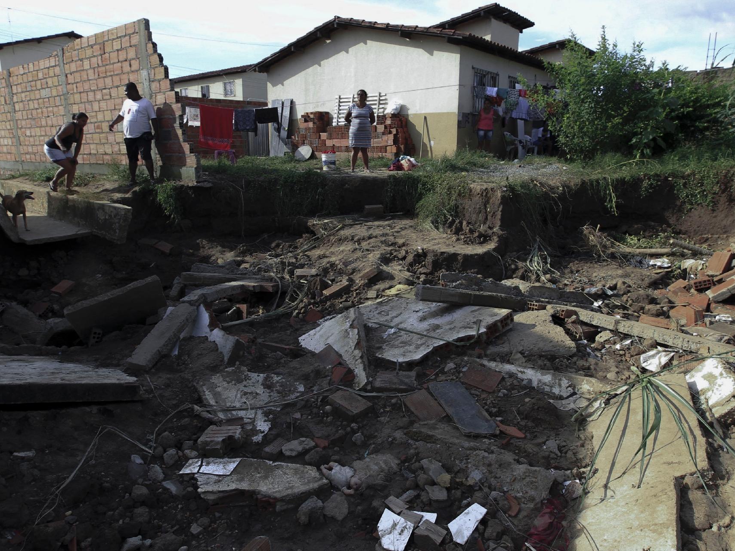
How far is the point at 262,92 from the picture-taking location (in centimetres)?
2397

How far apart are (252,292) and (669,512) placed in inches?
171

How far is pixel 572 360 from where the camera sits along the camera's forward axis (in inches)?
161

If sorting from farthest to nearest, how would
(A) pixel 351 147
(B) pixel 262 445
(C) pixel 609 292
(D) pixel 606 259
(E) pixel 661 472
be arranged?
(A) pixel 351 147 → (D) pixel 606 259 → (C) pixel 609 292 → (B) pixel 262 445 → (E) pixel 661 472

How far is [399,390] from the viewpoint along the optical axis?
3518 mm

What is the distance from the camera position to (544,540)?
92.8 inches

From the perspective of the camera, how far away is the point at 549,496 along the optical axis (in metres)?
2.58

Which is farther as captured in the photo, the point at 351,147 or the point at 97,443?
the point at 351,147

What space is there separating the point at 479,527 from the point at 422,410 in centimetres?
95

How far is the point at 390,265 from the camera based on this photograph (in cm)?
589

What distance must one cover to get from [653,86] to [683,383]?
318 inches

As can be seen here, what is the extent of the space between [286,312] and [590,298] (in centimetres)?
339

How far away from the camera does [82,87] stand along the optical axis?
856 cm

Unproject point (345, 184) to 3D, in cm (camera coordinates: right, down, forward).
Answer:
(-35, -144, 789)

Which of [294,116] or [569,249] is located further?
[294,116]

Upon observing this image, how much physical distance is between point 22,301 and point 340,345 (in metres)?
4.28

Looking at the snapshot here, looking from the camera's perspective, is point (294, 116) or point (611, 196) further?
point (294, 116)

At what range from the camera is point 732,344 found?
14.2 feet

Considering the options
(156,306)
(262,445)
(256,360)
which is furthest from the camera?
(156,306)

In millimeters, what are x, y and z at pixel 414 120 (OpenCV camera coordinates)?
(1251, -4167, 13404)

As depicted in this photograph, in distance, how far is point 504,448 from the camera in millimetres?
2978

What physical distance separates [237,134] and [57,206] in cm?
885

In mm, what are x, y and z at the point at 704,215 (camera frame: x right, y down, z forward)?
(5145, -924, 7590)
